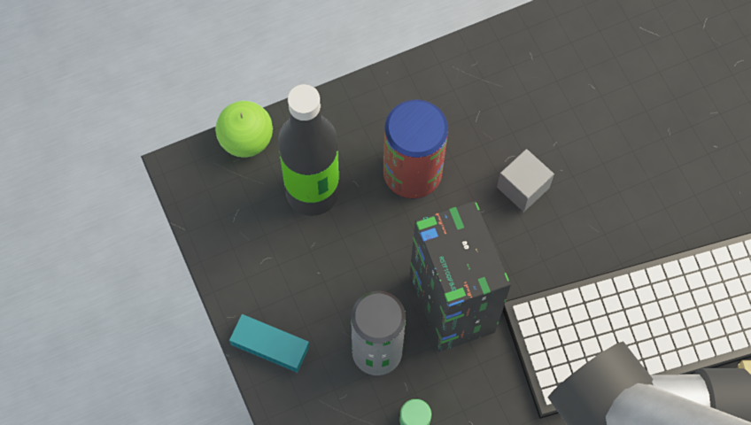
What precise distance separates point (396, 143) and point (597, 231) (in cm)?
26.1

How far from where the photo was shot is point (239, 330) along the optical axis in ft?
4.561

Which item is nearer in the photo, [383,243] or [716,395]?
[716,395]

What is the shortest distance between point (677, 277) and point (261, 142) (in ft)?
1.562

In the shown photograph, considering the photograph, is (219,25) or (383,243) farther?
(219,25)

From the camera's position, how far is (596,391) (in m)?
1.082

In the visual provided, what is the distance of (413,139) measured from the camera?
1.359 metres

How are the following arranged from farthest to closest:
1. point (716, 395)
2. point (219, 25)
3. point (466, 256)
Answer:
point (219, 25), point (466, 256), point (716, 395)

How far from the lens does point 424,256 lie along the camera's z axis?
129.6 cm

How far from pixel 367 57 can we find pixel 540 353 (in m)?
0.939

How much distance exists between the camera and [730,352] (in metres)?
1.391

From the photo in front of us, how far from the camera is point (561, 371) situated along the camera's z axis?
1.379 metres

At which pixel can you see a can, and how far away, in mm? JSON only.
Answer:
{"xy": [414, 148], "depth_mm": 1356}

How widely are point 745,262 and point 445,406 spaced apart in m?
0.363

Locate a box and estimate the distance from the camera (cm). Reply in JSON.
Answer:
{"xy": [458, 275], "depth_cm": 126.1}

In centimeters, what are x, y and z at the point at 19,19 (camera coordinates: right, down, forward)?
(-60.3, -32.8, 223.1)

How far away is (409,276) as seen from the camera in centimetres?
143.3

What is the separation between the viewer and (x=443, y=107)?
150.9cm

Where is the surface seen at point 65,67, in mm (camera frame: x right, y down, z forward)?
(-519, -242, 2198)
